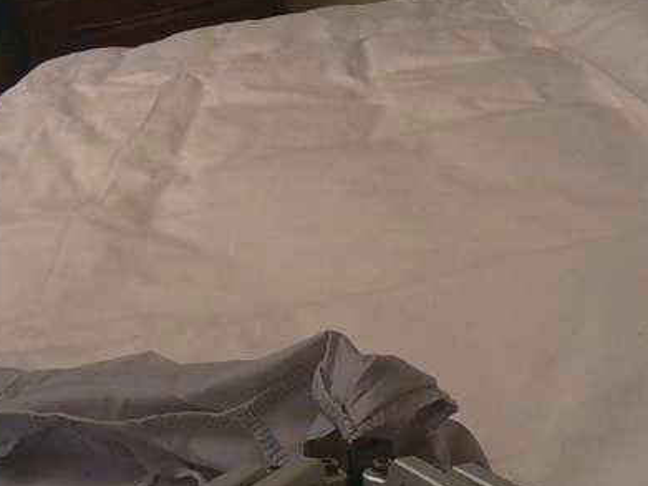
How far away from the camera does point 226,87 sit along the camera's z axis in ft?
3.743

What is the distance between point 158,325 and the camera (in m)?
0.550

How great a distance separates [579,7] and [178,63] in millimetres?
783

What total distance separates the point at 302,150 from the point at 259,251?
0.227 meters

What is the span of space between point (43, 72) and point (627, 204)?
1390mm

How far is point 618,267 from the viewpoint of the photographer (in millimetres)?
484

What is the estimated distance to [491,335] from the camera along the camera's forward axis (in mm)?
452

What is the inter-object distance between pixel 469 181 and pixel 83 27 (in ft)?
9.219

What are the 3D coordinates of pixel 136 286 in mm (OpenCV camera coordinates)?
(-177, 41, 611)

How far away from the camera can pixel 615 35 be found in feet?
2.720

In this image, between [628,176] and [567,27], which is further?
[567,27]

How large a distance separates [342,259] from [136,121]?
2.019 ft

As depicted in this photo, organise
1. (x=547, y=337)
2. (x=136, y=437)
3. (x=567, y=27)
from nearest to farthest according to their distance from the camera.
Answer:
1. (x=136, y=437)
2. (x=547, y=337)
3. (x=567, y=27)

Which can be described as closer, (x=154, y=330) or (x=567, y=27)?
(x=154, y=330)

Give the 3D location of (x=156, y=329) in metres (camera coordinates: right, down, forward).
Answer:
(-0.142, 0.074, 0.546)

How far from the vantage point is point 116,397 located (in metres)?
0.317

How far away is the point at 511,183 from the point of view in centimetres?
62.8

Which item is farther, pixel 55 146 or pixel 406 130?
pixel 55 146

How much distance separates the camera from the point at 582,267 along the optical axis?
493 millimetres

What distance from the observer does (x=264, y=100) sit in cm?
103.3

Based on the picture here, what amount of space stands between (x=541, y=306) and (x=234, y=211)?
35.5 centimetres

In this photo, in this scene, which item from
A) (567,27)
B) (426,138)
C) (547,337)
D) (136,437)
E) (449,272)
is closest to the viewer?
(136,437)

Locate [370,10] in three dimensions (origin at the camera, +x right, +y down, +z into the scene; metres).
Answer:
(0.104, -0.522, 1.516)
